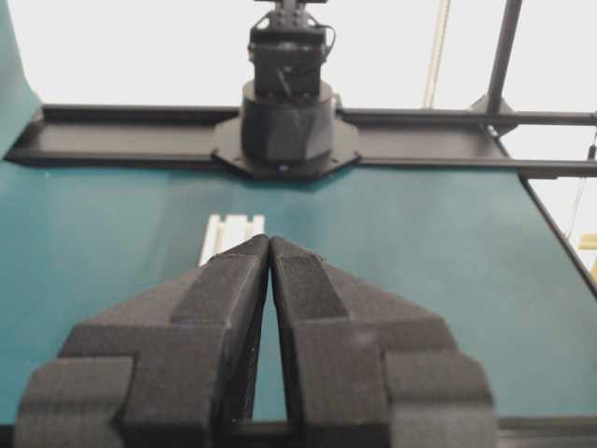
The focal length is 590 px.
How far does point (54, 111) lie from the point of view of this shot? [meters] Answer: 0.964 meters.
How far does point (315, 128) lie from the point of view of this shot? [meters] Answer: 0.800 meters.
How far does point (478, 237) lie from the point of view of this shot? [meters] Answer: 0.701 meters.
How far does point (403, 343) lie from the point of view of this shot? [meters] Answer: 0.090 meters.
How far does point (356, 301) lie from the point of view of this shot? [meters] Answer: 0.105 meters.
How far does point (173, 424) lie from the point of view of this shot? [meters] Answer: 0.081 meters.
